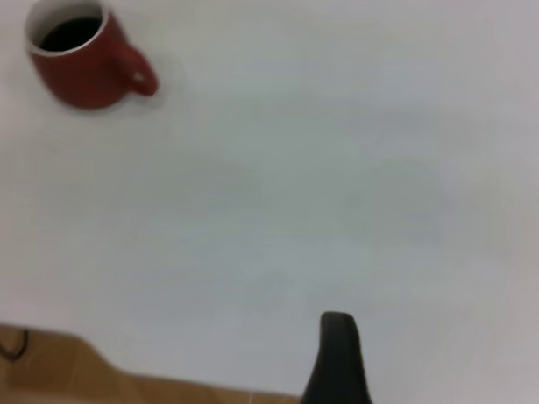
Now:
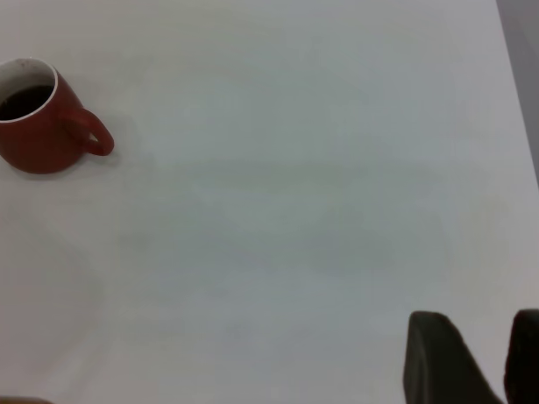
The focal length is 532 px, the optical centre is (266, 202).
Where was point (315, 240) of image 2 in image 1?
[356, 201]
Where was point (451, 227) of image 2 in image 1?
[501, 200]
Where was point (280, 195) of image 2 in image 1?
[324, 152]
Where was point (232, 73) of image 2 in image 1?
[286, 16]
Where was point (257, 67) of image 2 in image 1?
[312, 12]
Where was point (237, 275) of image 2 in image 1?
[274, 229]
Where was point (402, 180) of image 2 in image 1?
[454, 145]
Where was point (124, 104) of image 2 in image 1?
[172, 43]
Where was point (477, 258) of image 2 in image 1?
[524, 234]
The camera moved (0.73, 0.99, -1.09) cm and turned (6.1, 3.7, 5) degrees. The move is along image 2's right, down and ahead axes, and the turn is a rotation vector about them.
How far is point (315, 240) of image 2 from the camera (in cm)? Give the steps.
Match in image 1: (356, 201)
Lens distortion: small
With the camera's turn undone = (356, 201) rotated by (-6.1, -3.7, -5) degrees = (323, 251)
Shift in y = 251 - 240 = 11 px
Pixels from centre = 251 - 202 = 49 px
Depth = (focal length * move down - pixels from centre * move ahead) / shift = (532 * 0.99 - 49 * (-1.09)) / 11 = (526.68 - (-53.41)) / 11 = 580.09 / 11 = 52.7 cm
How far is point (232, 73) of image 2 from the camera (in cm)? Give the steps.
Match in image 1: (286, 16)
Lens distortion: small
With the camera's turn undone = (286, 16) rotated by (-6.1, -3.7, -5) degrees = (238, 78)
Shift in x = 238 - 232 = 6 px, too small to triangulate
Depth by eye ≈ 63.2 cm
